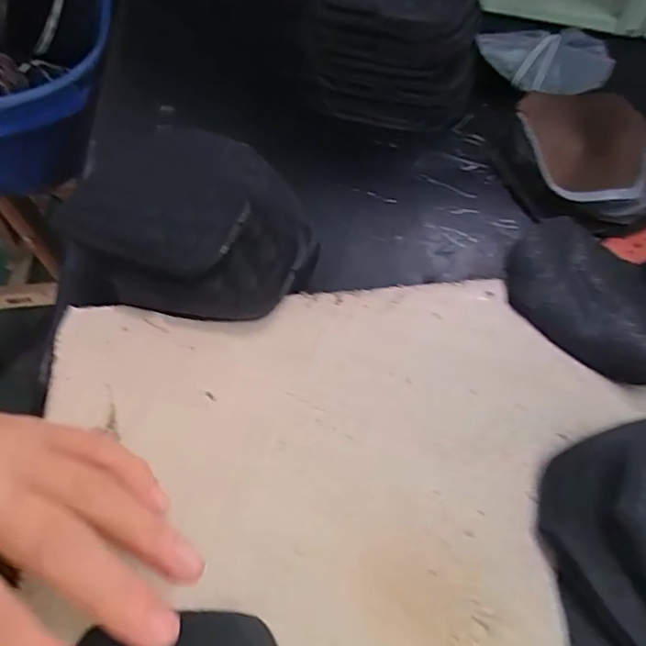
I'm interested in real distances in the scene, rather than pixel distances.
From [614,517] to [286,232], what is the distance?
194 mm

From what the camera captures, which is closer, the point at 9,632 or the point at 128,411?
the point at 9,632

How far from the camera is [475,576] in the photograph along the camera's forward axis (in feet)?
0.67

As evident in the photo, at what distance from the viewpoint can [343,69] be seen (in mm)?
363

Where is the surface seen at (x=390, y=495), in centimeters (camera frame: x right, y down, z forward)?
(2.9, 7.4, 22.1)

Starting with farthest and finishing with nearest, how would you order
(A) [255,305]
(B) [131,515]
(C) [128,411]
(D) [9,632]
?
(A) [255,305] > (C) [128,411] > (B) [131,515] > (D) [9,632]

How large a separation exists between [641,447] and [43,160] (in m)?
0.51

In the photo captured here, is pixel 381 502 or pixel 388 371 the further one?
pixel 388 371

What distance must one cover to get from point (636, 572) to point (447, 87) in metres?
0.32

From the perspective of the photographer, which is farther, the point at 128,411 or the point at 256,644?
the point at 128,411

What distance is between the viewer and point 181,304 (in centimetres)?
26.1

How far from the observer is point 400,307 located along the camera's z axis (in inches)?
10.86

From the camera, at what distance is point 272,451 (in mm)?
229

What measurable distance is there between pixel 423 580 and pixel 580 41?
0.45 m

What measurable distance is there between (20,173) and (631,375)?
21.12 inches

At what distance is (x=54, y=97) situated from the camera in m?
0.46

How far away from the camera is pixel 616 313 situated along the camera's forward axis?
26.9cm

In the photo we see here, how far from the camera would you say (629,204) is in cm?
33.6

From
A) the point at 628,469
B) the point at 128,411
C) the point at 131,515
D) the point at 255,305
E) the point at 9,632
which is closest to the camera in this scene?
the point at 9,632

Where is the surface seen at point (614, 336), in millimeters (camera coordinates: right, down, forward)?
(147, 7, 261)

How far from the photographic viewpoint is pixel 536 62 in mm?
409

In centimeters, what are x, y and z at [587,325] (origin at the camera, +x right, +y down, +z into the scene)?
(13.8, 0.1, 26.9)

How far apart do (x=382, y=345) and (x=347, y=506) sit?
0.264 ft
